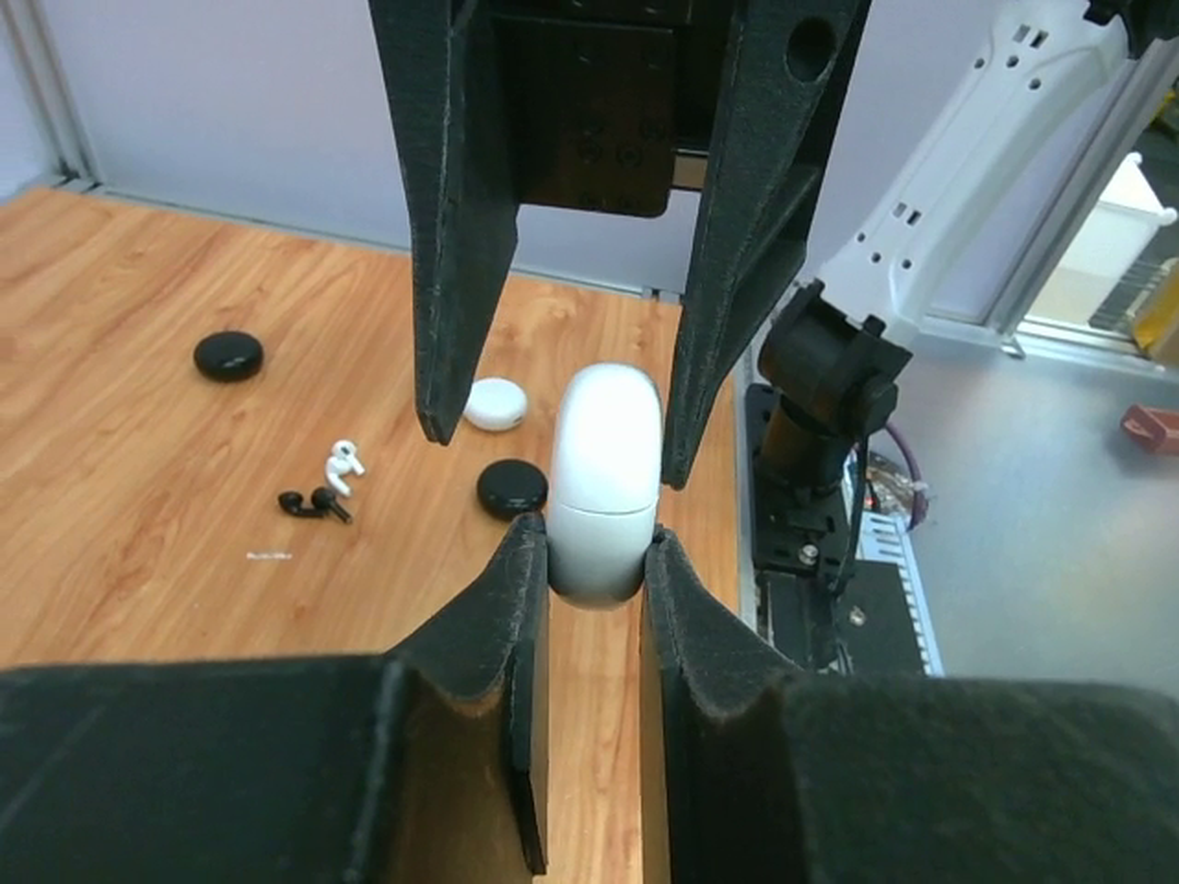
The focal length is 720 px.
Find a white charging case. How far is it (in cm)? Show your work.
Pixel: (608, 446)
Opposite edges: (549, 480), (659, 490)
Span in the image = sqrt((659 - 549)^2 + (490 - 480)^2) = 110 px
Actual span: about 2.0 cm
Distance from the camera = focal length * actual span / span in the image = 720 * 2.0 / 110 = 13.1 cm
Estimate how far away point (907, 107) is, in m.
0.668
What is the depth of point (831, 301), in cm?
45.1
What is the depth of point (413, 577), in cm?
44.3
